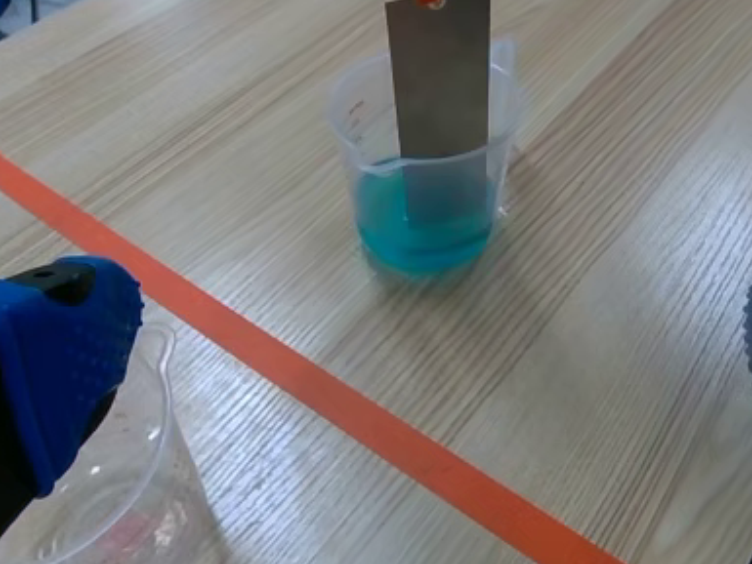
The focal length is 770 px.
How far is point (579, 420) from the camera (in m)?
0.336
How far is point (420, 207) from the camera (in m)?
0.366
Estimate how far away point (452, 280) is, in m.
0.397
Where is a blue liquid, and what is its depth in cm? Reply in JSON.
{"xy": [409, 244], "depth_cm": 38.2}
